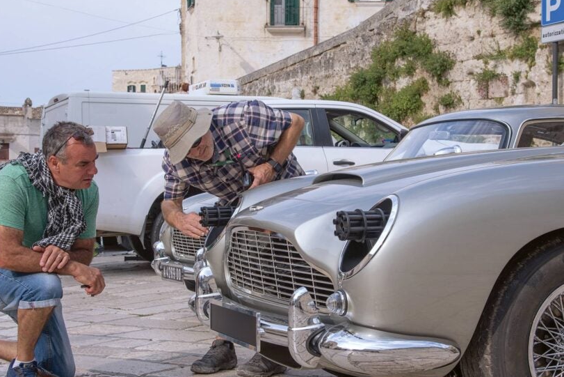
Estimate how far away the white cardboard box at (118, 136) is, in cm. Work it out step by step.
Opposite edges: (116, 126), (116, 148)
Real span ≈ 25.0 cm
Apparent span = 148 − 126 = 22 px
Focal length ≈ 770 px
Distance = focal length × real span / apparent span = 770 × 25.0 / 22 = 875.0 cm
